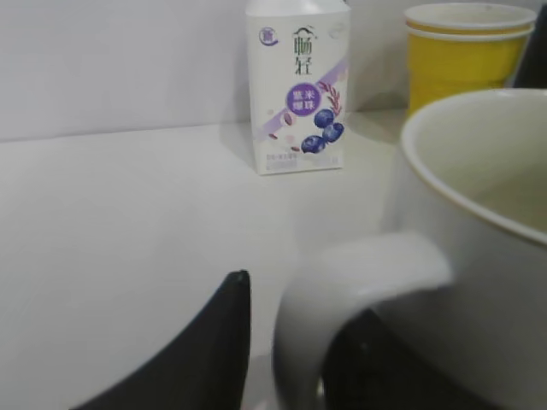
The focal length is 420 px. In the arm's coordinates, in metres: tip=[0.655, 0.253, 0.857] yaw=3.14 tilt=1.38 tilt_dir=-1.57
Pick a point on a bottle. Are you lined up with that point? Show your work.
Bottle: at (297, 38)
Spot straight below the gripper: (280, 381)
Error right in the image ≈ 0.009 m
Error up in the image ≈ 0.144 m
Image right, in the arm's axes = (cos(yaw), sin(yaw)) = (cos(3.14), sin(3.14)) = (-1.000, 0.002)
Image up, in the arm's axes = (-sin(yaw), cos(yaw)) = (-0.002, -1.000)
Move = error right * image right + error up * image up = 0.009 * (-1.000, 0.002) + 0.144 * (-0.002, -1.000) = (-0.009, -0.144) m
Goal = tip + move = (0.655, 0.253) + (-0.009, -0.144) = (0.646, 0.109) m
Distance to move = sqrt((-0.009)^2 + (-0.144)^2) = 0.144 m
Lined up (within 0.02 m)? 0.144 >= 0.02, so no
